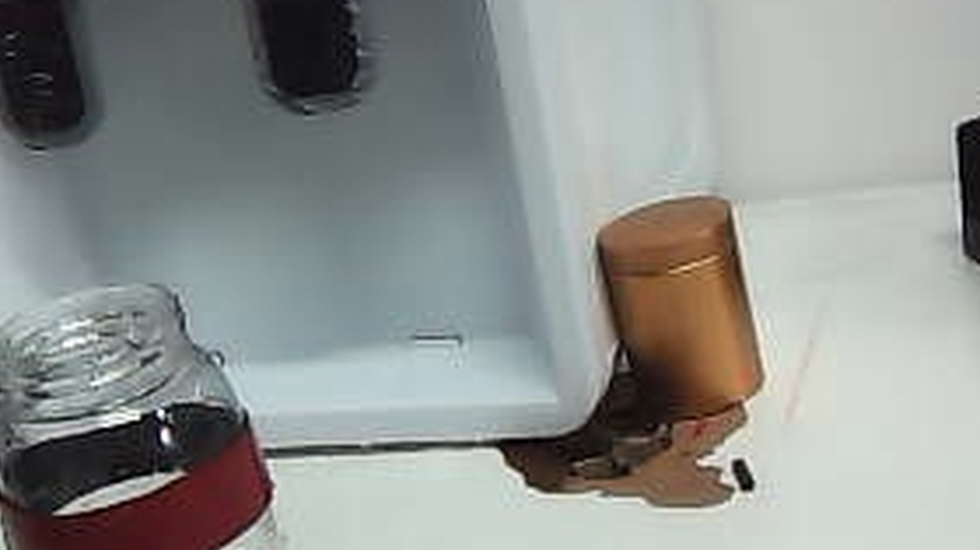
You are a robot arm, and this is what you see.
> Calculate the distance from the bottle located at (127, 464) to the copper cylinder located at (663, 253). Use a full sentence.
The real-world distance between the bottle located at (127, 464) and the copper cylinder located at (663, 253) is approximately 23.7 cm.
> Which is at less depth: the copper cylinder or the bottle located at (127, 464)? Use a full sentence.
Between the bottle located at (127, 464) and the copper cylinder, the nearer to the camera turns out to be the bottle.
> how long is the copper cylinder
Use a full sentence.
Along its longest axis, the copper cylinder measures 7.4 cm.
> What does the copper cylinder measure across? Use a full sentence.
The width across the copper cylinder works out to 4.3 cm.
